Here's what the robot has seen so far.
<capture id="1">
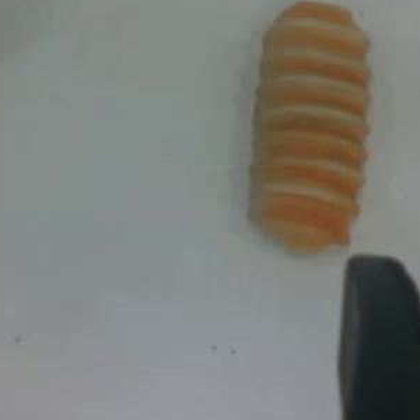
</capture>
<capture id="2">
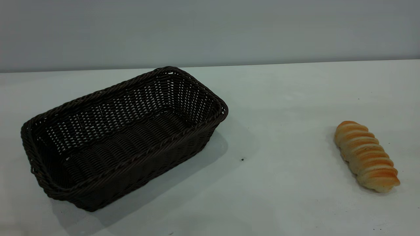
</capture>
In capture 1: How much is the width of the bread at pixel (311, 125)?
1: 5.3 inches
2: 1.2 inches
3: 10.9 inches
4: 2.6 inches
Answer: 4
